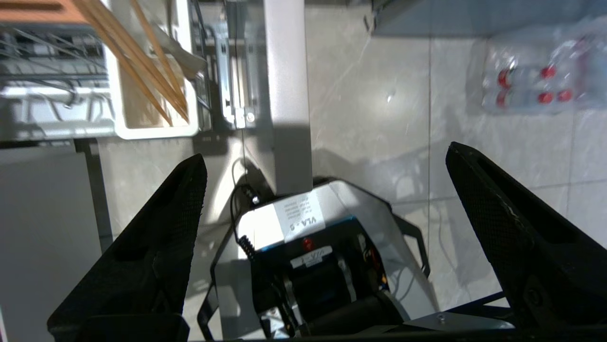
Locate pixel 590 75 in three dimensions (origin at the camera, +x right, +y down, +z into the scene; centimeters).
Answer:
(78.3, -26.7, 81.7)

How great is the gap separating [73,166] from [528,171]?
1.397m

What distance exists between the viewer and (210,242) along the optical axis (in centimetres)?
94.9

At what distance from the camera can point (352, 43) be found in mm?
917

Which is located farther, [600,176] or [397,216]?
[600,176]

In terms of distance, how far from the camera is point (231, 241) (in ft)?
2.239

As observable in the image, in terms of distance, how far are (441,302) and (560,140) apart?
2.417ft

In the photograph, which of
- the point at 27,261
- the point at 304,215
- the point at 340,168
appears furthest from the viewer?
the point at 340,168

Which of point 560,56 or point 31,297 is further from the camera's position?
point 560,56

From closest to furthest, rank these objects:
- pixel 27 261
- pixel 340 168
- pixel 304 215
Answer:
pixel 27 261, pixel 304 215, pixel 340 168

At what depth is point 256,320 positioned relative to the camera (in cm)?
72.2

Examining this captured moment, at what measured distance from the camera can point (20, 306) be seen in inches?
19.42

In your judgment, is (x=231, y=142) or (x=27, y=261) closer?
(x=27, y=261)

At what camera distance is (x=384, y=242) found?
75.5 centimetres

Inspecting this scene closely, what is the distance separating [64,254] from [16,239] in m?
0.140

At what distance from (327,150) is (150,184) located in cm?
53.3

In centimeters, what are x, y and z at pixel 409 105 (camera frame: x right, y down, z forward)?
(35.0, -22.4, 98.4)

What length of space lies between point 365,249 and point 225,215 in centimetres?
42.8

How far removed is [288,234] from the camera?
0.702 m

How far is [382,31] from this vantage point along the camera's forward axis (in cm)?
87.4

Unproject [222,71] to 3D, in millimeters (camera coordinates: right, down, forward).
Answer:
(-217, -289, 855)

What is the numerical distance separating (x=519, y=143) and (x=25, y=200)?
1.373 meters

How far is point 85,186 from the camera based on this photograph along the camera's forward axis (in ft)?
2.307
